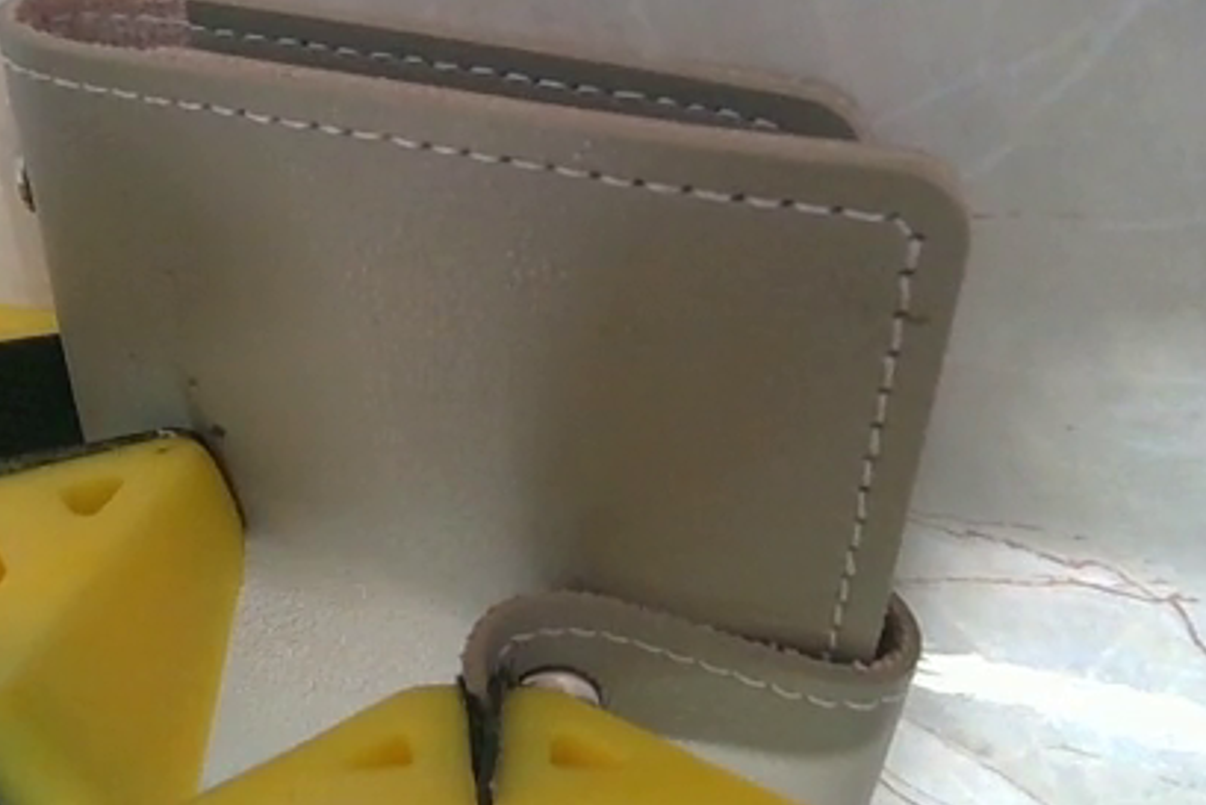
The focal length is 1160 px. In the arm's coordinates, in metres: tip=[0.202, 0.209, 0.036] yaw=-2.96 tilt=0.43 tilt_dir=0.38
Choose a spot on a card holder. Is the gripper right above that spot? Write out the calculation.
Card holder: pixel (570, 337)
Where the gripper would land: (604, 529)
Error right in the picture ~ 0.003 m
Error up in the picture ~ 0.034 m
Picture right, in the arm's axes = (cos(yaw), sin(yaw)) = (cos(-2.96), sin(-2.96)) = (-0.984, -0.181)
Picture up, in the arm's axes = (-sin(yaw), cos(yaw)) = (0.181, -0.984)
Move = error right * picture right + error up * picture up = 0.003 * (-0.984, -0.181) + 0.034 * (0.181, -0.984) = (0.003, -0.034) m
Goal = tip + move = (0.202, 0.209) + (0.003, -0.034) = (0.205, 0.175) m
Distance to move = sqrt(0.003**2 + (-0.034)**2) = 0.034 m
Lined up (within 0.02 m)? 0.034 >= 0.02, so no
